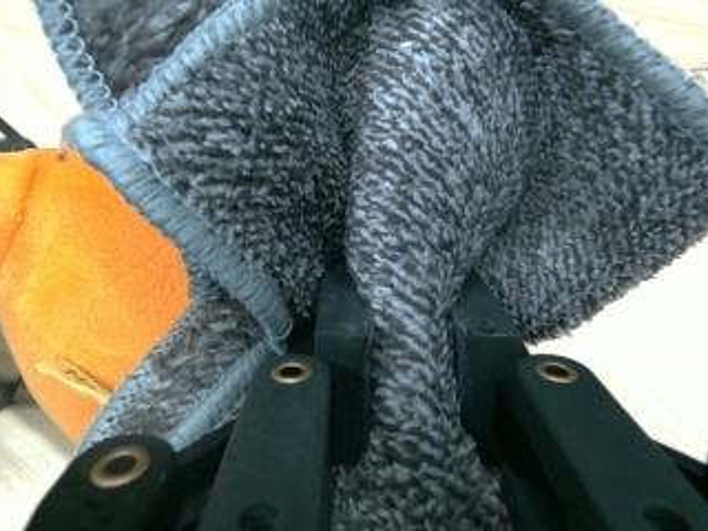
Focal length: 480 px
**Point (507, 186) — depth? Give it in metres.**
about 0.091m

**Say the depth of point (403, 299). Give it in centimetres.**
about 8.0cm

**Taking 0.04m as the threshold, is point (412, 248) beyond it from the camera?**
yes

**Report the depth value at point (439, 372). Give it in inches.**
about 3.0in

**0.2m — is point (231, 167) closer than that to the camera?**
yes

